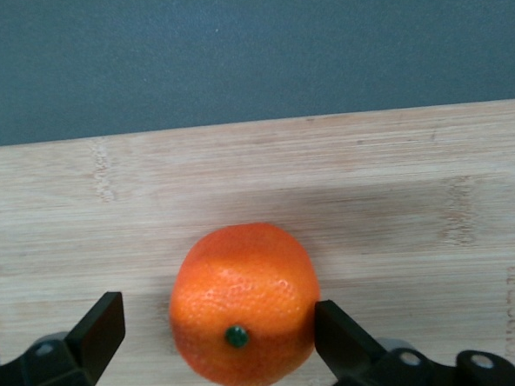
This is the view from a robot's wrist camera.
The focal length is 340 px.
To line the hand up with the wooden cutting board at (311, 182), how far left or right, and how far up or down?
4.5 centimetres right and 6.3 centimetres up

In the approach direction, what's the distance between the fingertips and the wooden cutting board at (311, 182)?
around 1.5 centimetres

What depth does the camera see the orange at (244, 302) at?
around 12.8 centimetres

On which side, left or right, of the fingers is the orange at (244, 302)?
right

Where does the orange at (244, 302) lie vertically with respect to the gripper's line of approach, according to the wrist camera?
2.1 centimetres up

